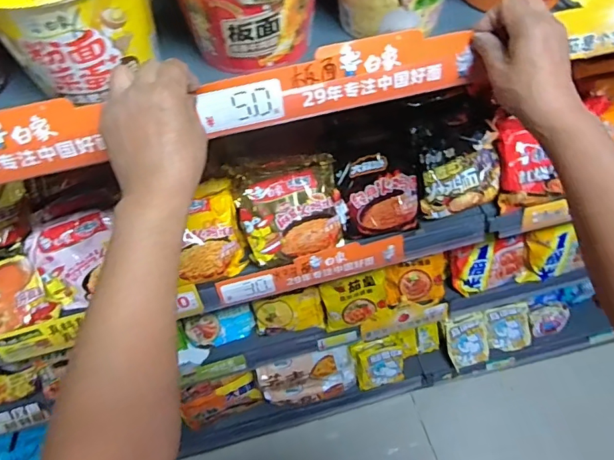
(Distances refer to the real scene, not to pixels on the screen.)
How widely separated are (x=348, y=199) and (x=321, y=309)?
1.185 feet

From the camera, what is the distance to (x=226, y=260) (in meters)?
0.703

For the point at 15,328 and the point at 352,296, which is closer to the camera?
the point at 15,328

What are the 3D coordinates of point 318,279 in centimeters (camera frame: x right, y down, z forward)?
(1.9, 7.9, 75.8)

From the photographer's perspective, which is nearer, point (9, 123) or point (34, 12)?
point (34, 12)

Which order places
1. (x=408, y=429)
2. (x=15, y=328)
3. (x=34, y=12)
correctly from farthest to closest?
(x=408, y=429) → (x=15, y=328) → (x=34, y=12)

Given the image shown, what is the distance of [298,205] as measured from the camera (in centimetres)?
68.7

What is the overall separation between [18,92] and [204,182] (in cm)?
25.5

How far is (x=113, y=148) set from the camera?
37.1cm

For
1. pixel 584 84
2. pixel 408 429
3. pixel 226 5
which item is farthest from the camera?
pixel 408 429

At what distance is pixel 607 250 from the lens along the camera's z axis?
37.0 centimetres

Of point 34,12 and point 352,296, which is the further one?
point 352,296

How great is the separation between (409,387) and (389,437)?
25.9 cm

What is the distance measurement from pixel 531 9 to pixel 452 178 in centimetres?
33.5

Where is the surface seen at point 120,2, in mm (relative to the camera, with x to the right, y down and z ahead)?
(-147, -179, 374)

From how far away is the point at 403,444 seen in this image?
1.530 metres

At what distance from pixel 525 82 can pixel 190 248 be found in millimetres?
467

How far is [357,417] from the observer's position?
1.579m

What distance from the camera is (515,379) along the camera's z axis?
1521 millimetres

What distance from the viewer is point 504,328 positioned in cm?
139.9

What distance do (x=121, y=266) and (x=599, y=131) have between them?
1.281ft

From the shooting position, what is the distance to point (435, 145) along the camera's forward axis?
71.1cm

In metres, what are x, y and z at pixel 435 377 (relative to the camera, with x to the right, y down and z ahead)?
(0.380, 0.434, 1.396)
